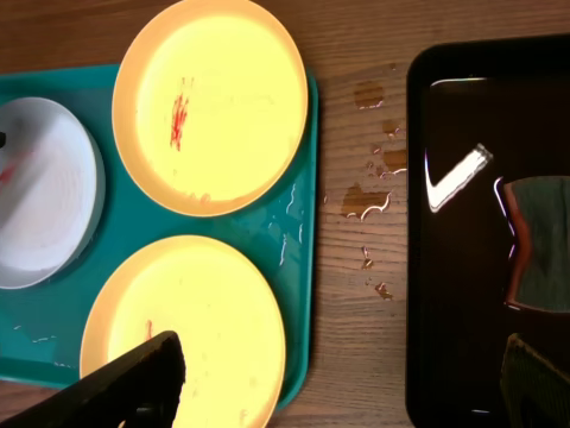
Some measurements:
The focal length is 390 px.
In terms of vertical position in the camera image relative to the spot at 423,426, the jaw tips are further up.
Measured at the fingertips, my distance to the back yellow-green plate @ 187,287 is 27.6 cm.
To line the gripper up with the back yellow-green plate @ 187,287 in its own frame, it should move 13.5 cm left and 12.7 cm down.
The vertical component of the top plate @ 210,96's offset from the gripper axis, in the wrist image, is 2.3 cm up.
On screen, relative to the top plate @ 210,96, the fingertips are lower.
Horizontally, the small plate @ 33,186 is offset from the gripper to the left.
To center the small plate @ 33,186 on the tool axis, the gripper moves 31.5 cm left and 6.6 cm down.
